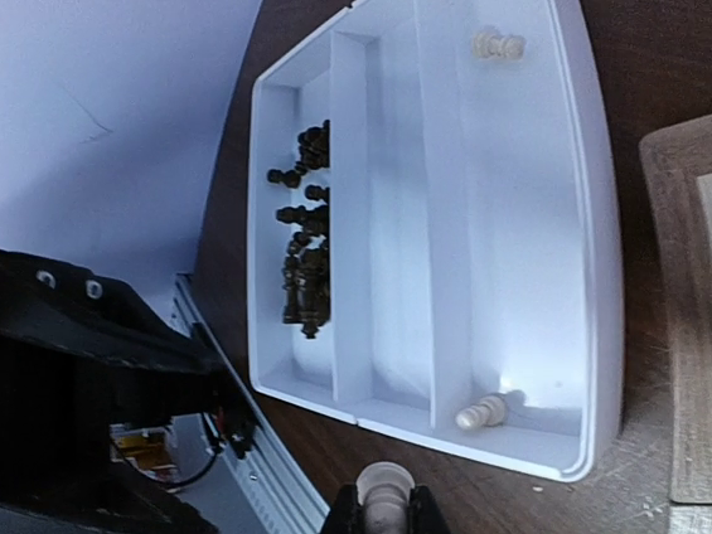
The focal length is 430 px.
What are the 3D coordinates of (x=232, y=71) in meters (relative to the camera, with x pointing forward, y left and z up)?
(0.524, 0.169, 0.265)

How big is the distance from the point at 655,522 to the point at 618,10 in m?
0.242

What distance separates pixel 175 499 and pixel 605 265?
174mm

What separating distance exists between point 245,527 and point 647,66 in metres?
0.589

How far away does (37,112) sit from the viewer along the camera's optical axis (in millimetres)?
420

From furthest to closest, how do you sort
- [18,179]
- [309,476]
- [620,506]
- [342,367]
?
[18,179]
[309,476]
[342,367]
[620,506]

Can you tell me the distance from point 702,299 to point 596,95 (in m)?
0.100

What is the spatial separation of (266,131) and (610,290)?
0.984 feet

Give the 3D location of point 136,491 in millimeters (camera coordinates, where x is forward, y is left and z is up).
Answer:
(118, 75, -75)

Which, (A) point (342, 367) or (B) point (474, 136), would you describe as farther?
(A) point (342, 367)

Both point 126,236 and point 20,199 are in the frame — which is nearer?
point 20,199

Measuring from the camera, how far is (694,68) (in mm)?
130

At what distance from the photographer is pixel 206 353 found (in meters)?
0.106

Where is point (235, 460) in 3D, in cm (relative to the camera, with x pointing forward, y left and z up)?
(47.2, 15.0, -23.4)

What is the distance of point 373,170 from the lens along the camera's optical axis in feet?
0.941

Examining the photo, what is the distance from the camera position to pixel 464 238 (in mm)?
223

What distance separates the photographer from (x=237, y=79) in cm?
50.1

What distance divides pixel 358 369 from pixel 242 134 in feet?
1.058

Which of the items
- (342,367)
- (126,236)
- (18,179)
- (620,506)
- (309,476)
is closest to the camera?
(620,506)

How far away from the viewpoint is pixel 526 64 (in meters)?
0.195

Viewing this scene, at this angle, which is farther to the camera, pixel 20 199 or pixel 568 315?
pixel 20 199

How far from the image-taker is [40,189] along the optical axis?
47.0cm

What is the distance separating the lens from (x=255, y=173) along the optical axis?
1.154 ft
